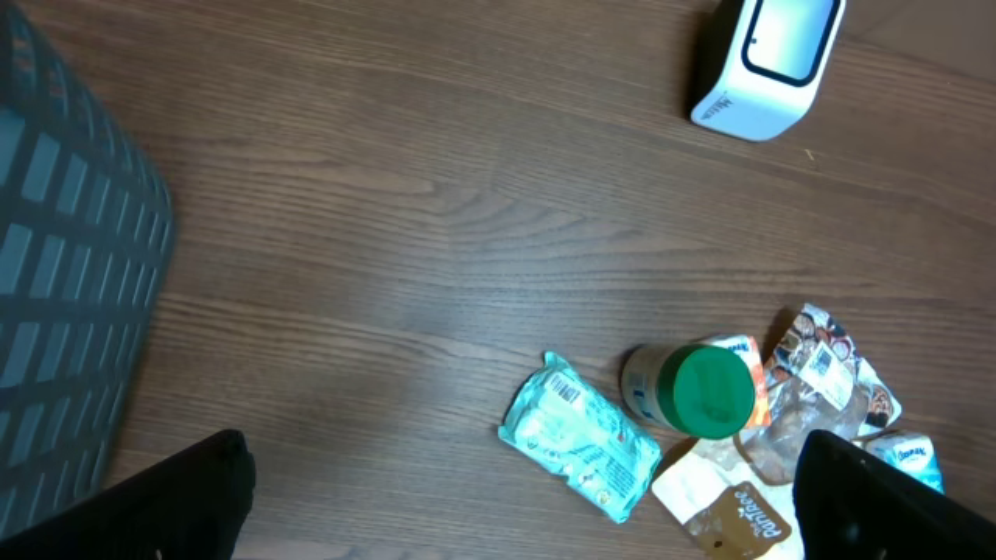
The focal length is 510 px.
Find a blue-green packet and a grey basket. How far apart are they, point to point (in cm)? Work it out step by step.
Blue-green packet: at (565, 427), depth ≈ 39.0 cm
Grey basket: at (87, 234), depth ≈ 24.9 cm
Difference across the image ≈ 29.0 cm
Depth difference = 39.0 − 24.9 = 14.1 cm
Total distance = √(difference across the image² + depth difference²) = √(29.0² + 14.1²) = 32.2 cm
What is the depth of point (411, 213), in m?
0.41
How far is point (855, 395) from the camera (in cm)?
43.6
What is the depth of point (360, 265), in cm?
39.4
